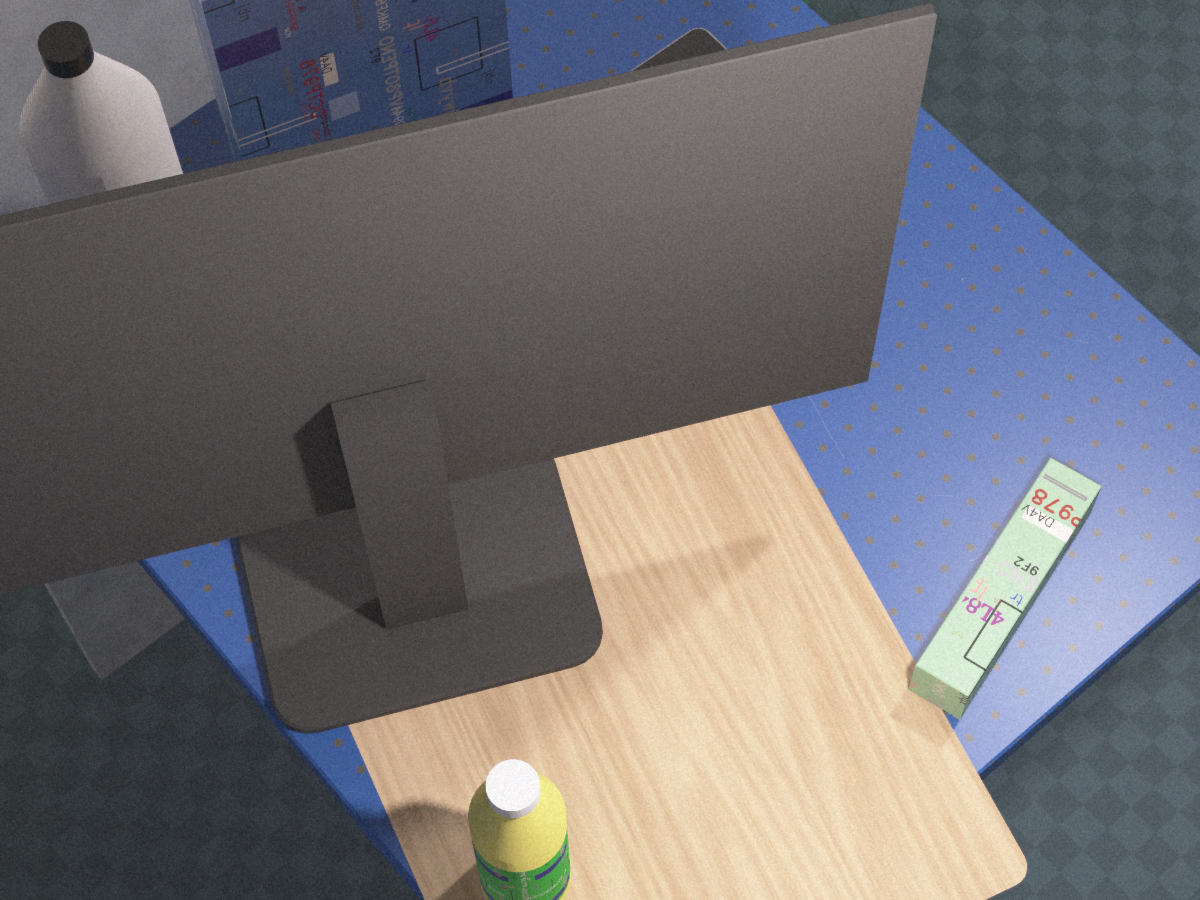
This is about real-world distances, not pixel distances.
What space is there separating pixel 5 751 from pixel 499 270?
1.391m

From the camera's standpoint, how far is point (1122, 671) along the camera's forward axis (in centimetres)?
244.4

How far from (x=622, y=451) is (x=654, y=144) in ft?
1.515

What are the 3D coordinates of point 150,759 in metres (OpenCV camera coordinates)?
(-0.467, 0.321, 2.413)

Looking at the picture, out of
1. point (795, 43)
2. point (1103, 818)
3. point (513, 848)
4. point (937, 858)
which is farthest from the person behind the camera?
point (1103, 818)

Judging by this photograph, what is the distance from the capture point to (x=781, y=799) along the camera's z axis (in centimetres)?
147.3

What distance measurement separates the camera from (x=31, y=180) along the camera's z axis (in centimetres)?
176.6

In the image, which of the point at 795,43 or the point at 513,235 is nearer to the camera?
the point at 795,43

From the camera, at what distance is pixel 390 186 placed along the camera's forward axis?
1.121m

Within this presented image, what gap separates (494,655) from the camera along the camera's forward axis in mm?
1509

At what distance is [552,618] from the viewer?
59.85 inches

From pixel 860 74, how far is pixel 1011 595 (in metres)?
0.461

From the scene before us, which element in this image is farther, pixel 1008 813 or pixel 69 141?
pixel 1008 813

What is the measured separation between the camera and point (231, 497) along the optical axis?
135.7 centimetres

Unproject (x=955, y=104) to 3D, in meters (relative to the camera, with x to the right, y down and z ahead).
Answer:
(0.424, -0.412, 2.772)

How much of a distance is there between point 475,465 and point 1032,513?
1.228 ft

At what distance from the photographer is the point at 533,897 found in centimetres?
139.4
